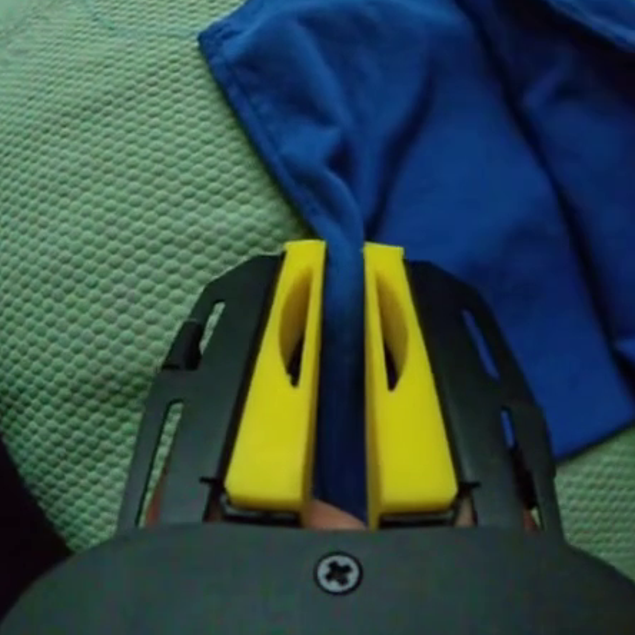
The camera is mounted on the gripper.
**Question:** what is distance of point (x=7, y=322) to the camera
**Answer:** Approx. 8.6 inches

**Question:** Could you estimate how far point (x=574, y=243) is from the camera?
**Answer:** Approx. 9.4 inches

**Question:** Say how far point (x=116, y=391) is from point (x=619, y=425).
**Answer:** Approx. 12.6 inches

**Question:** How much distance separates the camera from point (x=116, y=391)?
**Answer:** Approx. 8.7 inches

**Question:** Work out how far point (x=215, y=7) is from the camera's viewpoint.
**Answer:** Approx. 9.8 inches

